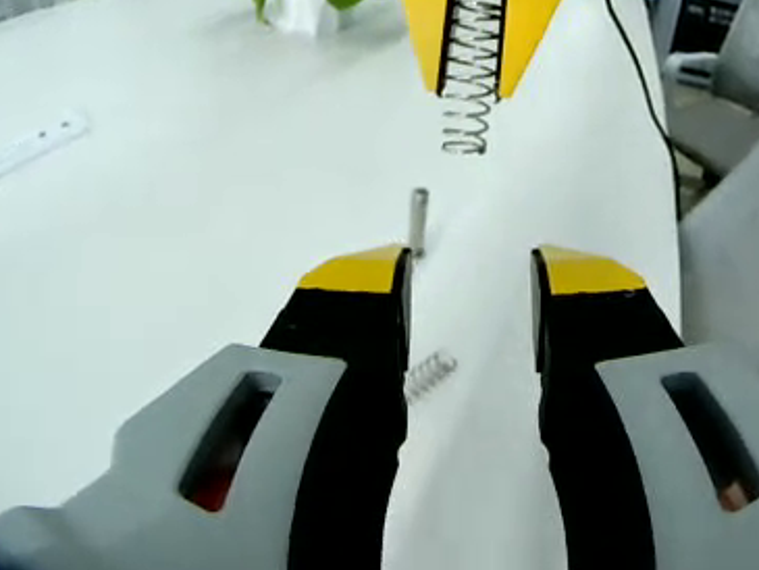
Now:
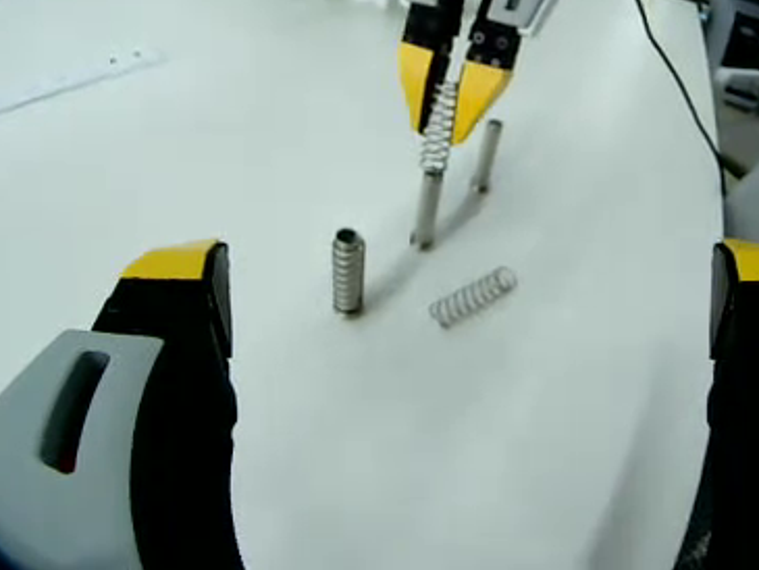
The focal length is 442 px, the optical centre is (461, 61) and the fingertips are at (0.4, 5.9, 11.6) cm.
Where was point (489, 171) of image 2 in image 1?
[422, 240]
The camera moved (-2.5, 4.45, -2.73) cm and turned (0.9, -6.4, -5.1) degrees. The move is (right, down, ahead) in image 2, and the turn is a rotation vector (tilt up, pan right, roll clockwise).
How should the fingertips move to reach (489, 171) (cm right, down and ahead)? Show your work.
Same point in image 1: (422, 240)
Lens distortion: too large to triangulate
Depth by eye ≈ 32.4 cm
Right of the camera = (x − centre x) × depth / focal length = (489 − 461) × 32.4 / 442 = 2.1 cm
Down from the camera = (y − centre y) × depth / focal length = (171 − 61) × 32.4 / 442 = 8.1 cm
From the fingertips = (right, down, depth) − fingertips = (2.1, 8.1, 32.4) − (0.4, 5.9, 11.6) = (1.7, 2.2, 20.8) cm
If I closed now, would that point be between the fingertips? no
